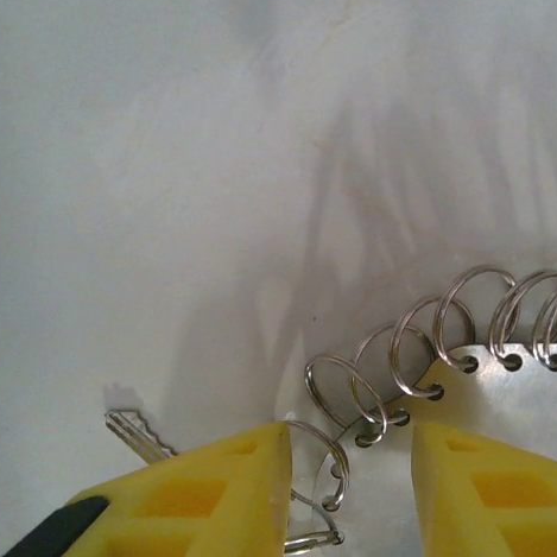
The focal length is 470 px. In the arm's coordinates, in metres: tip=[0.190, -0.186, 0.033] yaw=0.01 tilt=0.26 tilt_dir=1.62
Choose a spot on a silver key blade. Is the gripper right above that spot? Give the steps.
Silver key blade: pixel (139, 432)
Where the gripper would land: (352, 404)
Gap right in the image ~ -0.053 m
Gap up in the image ~ -0.008 m
Image right, in the arm's axes = (cos(yaw), sin(yaw)) = (cos(0.01), sin(0.01)) = (1.000, 0.010)
Image up, in the arm's axes = (-sin(yaw), cos(yaw)) = (-0.010, 1.000)
Move = gap right * image right + gap up * image up = -0.053 * (1.000, 0.010) + (-0.008) * (-0.010, 1.000) = (-0.053, -0.009) m
Target = tip + move = (0.190, -0.186) + (-0.053, -0.009) = (0.137, -0.195) m
Distance to move = sqrt((-0.053)**2 + (-0.009)**2) = 0.054 m
Lined up (within 0.02 m)? 0.054 >= 0.02, so no
